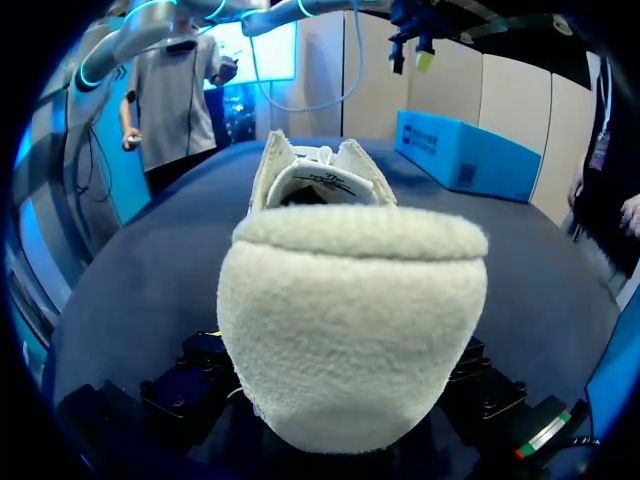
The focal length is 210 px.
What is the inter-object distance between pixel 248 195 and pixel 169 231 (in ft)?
0.467

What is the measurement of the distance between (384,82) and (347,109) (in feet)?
1.460

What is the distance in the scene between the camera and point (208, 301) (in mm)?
151

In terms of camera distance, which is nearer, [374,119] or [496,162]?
[496,162]

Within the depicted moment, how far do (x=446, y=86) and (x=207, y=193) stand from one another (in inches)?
86.94

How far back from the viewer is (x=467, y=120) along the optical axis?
155.2 cm

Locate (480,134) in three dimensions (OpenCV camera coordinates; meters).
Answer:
(0.275, -0.210, 0.284)

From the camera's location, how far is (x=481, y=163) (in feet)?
1.053

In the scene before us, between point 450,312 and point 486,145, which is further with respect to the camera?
point 486,145

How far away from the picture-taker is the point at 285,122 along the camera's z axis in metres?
1.713

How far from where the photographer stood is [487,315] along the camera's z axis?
0.464ft

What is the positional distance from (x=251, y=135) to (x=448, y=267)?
230.1 cm

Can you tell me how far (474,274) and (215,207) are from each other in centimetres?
33.7

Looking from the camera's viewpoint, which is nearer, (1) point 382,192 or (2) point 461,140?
(1) point 382,192

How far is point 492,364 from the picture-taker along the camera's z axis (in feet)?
0.345

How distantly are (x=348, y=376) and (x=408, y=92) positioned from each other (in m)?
2.152

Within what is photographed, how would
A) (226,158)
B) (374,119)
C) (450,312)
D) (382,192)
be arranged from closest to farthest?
(450,312) < (382,192) < (226,158) < (374,119)

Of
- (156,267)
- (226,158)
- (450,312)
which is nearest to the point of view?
(450,312)

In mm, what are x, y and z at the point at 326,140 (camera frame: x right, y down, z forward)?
(-30, -404, 735)

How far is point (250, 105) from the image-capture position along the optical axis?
161.1 cm

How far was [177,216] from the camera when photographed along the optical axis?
26.9cm

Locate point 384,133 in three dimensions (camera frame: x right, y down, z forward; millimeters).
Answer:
(454, -1019, 1678)

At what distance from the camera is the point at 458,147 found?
309 millimetres
